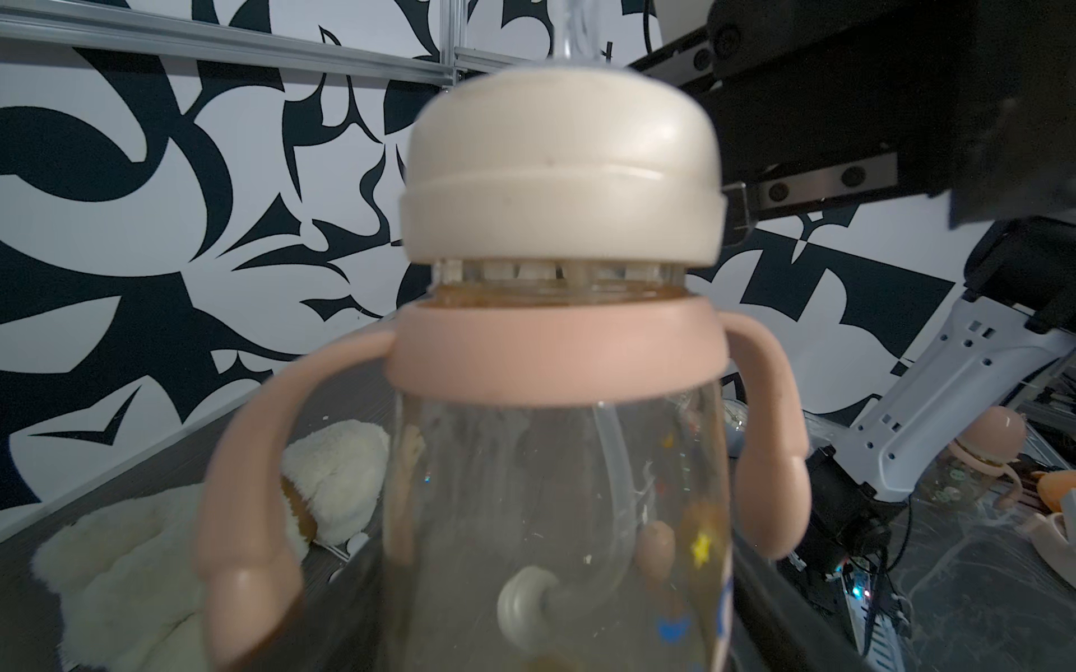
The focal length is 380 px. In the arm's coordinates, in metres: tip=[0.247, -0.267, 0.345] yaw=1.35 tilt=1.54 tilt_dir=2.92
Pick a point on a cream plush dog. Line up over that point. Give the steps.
Cream plush dog: pixel (114, 563)
Where the gripper would land: (548, 536)
Error right in the picture: about -0.267 m
Error up in the picture: about 0.089 m (measured parallel to the ground, though from here the point appears below the landing spot)
Picture right, in the arm's axes = (cos(yaw), sin(yaw)) = (cos(1.35), sin(1.35)) = (0.219, 0.976)
Picture up, in the arm's axes = (-sin(yaw), cos(yaw)) = (-0.976, 0.219)
Move = error right * picture right + error up * picture up = -0.267 * (0.219, 0.976) + 0.089 * (-0.976, 0.219) = (-0.145, -0.241) m
New position = tip + move = (0.247, -0.267) + (-0.145, -0.241) = (0.102, -0.508) m
Distance to move = sqrt((-0.145)^2 + (-0.241)^2) = 0.281 m
Already lined up (within 0.02 m)? 0.281 >= 0.02, so no
